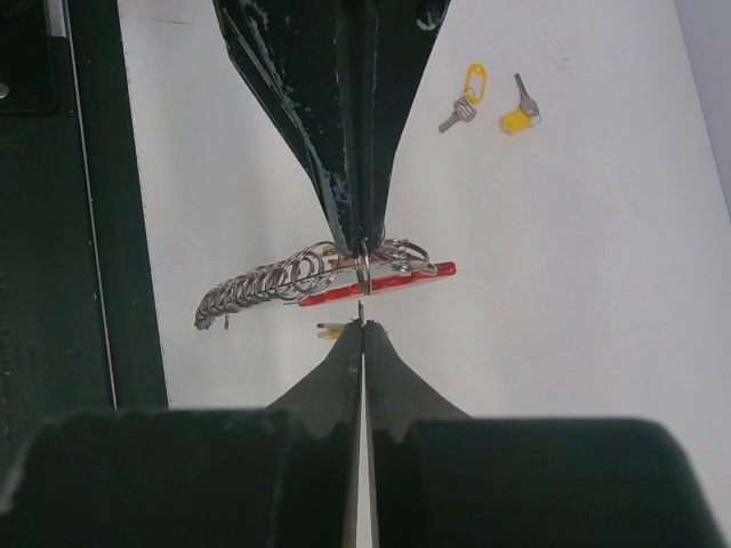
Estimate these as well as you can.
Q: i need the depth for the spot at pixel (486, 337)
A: 43.6 centimetres.
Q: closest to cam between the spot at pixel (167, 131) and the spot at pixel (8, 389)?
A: The spot at pixel (8, 389).
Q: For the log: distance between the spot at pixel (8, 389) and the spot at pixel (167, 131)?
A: 22.2 centimetres.
